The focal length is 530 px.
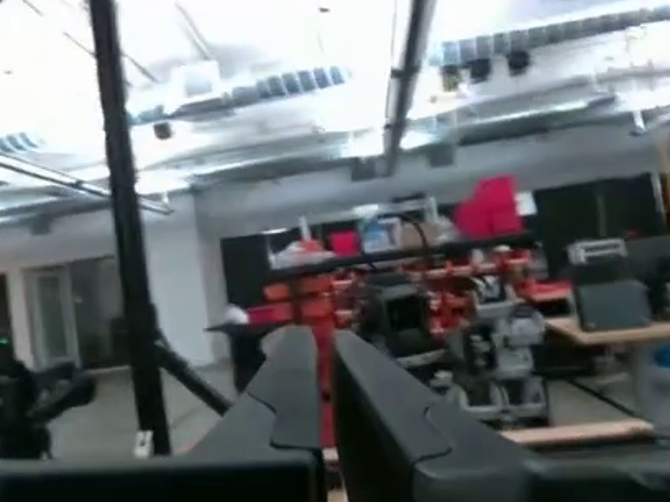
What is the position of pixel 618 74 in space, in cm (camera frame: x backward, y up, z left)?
(-436.1, 135.5, -215.6)

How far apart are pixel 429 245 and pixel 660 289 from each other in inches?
37.94

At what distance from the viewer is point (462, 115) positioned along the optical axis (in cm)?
449.6

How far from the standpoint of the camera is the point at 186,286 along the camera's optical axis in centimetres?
462.3

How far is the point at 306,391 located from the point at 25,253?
17.171 feet

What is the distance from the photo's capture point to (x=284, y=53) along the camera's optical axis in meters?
3.749

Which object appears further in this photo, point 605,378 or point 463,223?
point 605,378

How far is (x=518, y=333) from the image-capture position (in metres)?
2.182

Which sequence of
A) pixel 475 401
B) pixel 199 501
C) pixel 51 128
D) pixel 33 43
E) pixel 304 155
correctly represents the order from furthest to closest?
pixel 304 155 → pixel 51 128 → pixel 33 43 → pixel 475 401 → pixel 199 501

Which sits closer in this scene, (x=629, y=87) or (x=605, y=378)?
(x=605, y=378)

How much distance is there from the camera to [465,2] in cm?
353.1

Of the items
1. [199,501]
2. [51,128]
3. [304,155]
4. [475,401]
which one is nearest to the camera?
[199,501]

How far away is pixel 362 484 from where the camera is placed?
7.8cm

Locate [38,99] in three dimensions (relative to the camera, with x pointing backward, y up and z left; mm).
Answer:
(-3572, 1080, 2102)

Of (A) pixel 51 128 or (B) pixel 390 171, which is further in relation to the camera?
(B) pixel 390 171

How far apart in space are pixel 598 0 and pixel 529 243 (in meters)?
2.399

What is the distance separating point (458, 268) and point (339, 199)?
8.375 feet

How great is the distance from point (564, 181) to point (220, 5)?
3.135 m

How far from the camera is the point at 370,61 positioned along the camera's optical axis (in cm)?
401.7

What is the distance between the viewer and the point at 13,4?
2761 mm

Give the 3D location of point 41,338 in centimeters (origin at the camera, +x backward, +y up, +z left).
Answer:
(-441.8, -77.6, 258.7)

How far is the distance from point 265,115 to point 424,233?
8.117 ft

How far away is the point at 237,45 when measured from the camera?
3.579 metres
